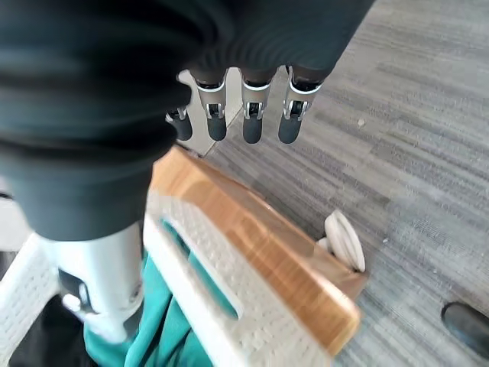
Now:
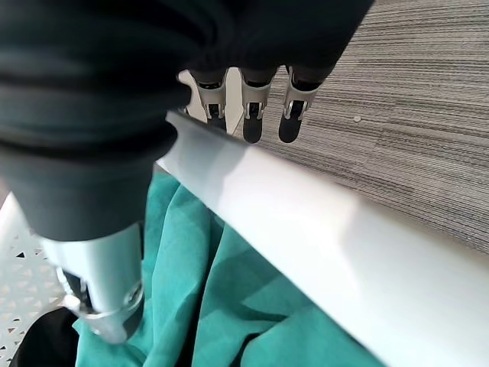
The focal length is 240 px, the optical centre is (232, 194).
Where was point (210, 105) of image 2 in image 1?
on the gripper
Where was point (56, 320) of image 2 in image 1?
hidden
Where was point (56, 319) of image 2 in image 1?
hidden
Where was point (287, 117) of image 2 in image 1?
on the gripper
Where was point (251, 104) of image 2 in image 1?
on the gripper
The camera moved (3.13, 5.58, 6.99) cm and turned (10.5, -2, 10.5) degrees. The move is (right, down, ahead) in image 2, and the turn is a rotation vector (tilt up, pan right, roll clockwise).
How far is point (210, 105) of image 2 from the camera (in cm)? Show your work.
Same point in image 1: it moves with the camera, so can't triangulate
Depth by eye: about 13.8 cm
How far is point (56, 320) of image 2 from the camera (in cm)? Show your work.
Same point in image 1: hidden, so can't triangulate
Depth by eye: about 19.9 cm
